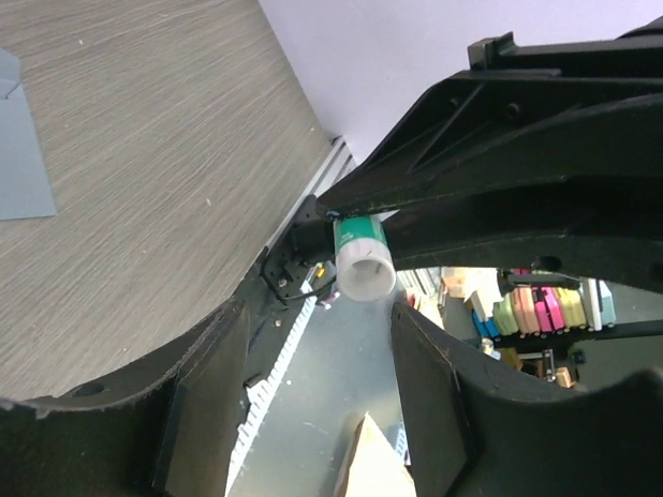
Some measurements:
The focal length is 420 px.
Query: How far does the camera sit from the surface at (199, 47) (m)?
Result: 0.530 m
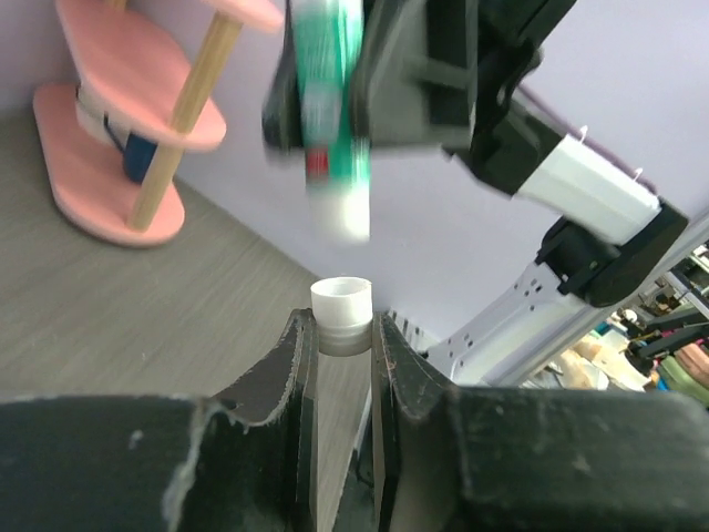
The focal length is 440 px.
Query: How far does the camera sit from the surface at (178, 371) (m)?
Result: 0.520 m
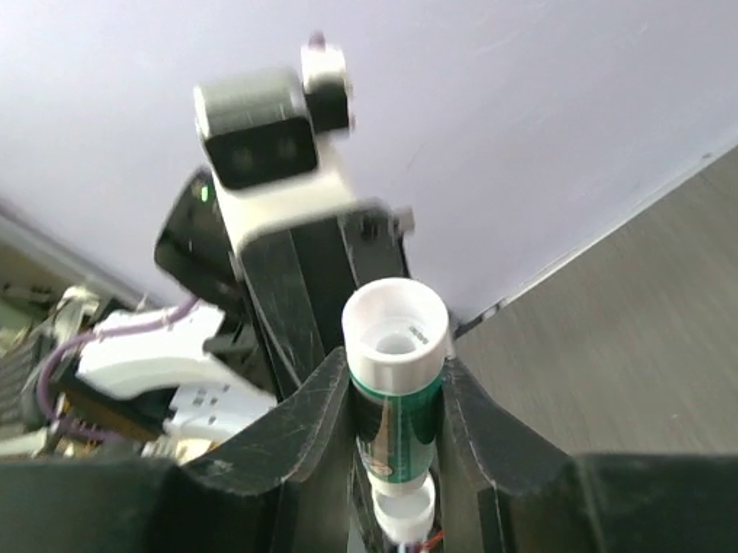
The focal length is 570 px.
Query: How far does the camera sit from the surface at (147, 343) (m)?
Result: 0.453 m
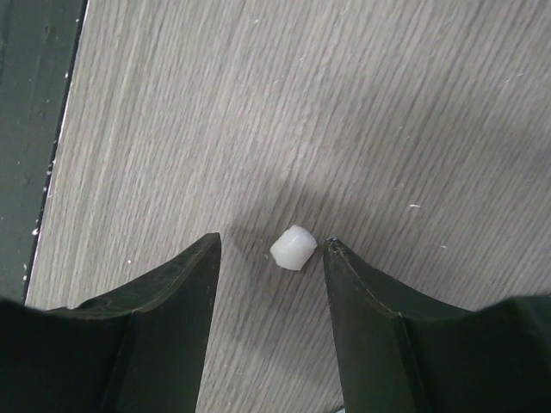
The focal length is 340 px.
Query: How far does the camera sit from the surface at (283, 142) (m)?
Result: 0.149 m
